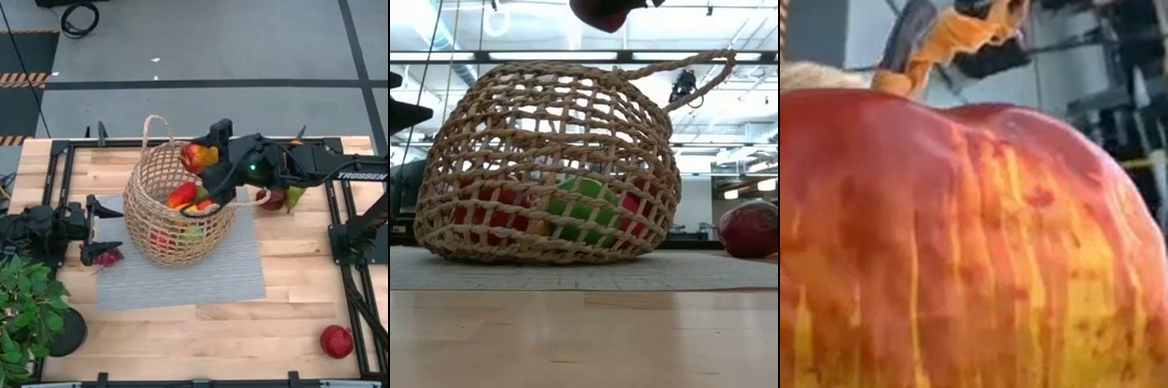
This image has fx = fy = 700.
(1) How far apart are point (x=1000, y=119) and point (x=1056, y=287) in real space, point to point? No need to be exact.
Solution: Roughly 2 centimeters.
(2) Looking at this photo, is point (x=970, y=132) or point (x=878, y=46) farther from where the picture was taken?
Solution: point (x=878, y=46)
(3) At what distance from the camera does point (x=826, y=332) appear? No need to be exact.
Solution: Depth: 7 centimeters.
